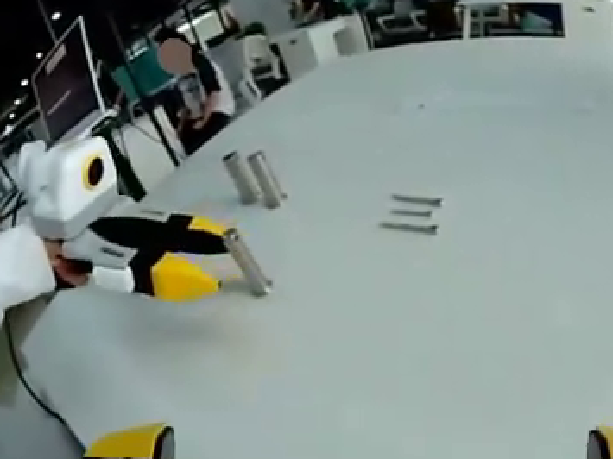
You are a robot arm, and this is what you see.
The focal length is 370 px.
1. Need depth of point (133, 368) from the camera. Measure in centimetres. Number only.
29.3
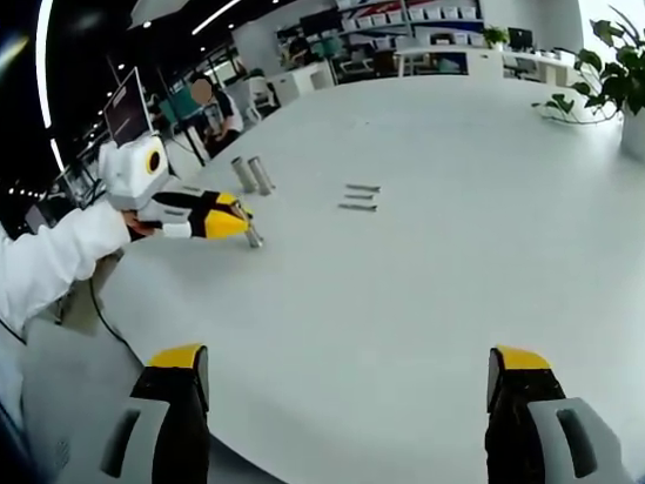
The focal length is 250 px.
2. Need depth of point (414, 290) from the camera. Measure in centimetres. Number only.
20.0
